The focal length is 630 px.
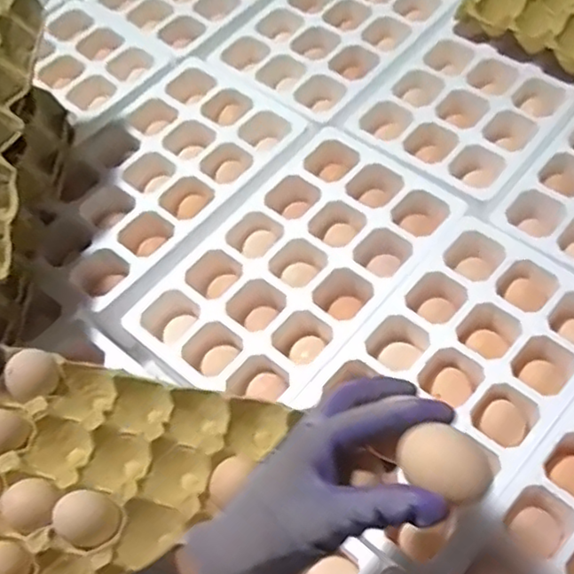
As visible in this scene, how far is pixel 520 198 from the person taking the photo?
614mm

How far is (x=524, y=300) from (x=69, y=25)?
66.6cm

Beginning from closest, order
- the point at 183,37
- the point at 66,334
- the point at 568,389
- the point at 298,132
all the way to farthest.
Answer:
the point at 568,389, the point at 66,334, the point at 298,132, the point at 183,37

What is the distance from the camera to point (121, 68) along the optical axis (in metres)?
0.843

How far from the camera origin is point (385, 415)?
0.323 m

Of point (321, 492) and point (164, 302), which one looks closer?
point (321, 492)

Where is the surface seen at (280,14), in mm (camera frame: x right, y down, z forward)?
(3, -316, 839)

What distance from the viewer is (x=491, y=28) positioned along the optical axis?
717 millimetres

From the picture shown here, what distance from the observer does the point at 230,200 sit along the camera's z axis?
0.679 m

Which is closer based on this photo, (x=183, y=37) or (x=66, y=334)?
(x=66, y=334)

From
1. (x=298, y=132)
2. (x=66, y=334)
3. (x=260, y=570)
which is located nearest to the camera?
(x=260, y=570)

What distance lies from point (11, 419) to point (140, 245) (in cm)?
21.8

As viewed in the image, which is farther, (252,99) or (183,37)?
(183,37)

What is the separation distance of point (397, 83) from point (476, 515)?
491 mm

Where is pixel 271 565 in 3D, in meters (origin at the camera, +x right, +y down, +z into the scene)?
(-0.008, 0.136, 0.292)

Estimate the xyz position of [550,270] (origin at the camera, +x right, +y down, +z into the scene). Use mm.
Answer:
(242, -15, 555)

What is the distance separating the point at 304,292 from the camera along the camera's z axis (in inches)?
23.35

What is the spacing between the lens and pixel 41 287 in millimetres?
652

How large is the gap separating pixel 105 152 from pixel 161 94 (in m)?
0.097

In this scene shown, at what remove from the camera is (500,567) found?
0.431 meters

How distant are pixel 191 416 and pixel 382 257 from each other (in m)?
0.240

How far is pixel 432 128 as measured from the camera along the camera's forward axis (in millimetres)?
686

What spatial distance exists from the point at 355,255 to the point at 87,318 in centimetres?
25.9
